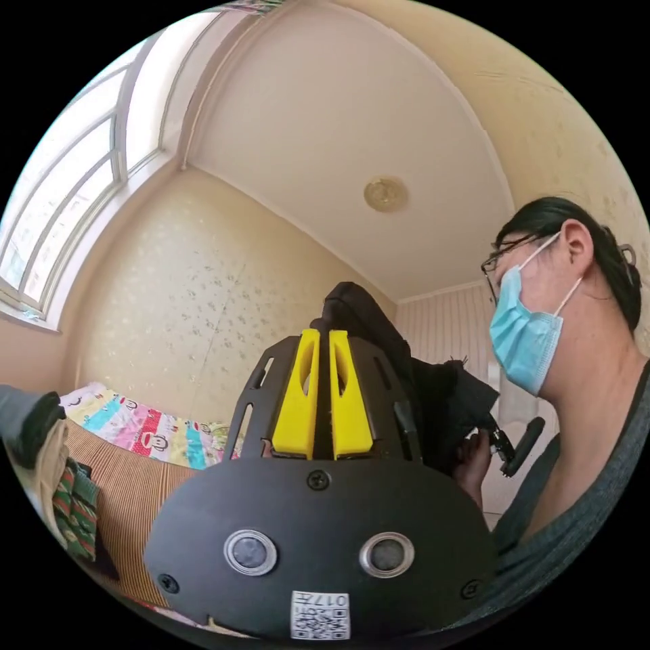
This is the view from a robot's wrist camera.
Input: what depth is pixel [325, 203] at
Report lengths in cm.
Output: Looks like 204.2 centimeters.
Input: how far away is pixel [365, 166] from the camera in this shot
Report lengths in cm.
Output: I'd say 152.1 centimeters.
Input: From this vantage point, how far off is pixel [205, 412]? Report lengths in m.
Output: It's roughly 1.463 meters from the lens.
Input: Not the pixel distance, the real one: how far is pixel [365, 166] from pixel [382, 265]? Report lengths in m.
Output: It's about 1.540 meters.
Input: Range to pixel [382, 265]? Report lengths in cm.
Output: About 282.9 centimeters from the camera.
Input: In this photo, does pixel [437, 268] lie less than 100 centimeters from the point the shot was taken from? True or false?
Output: False.
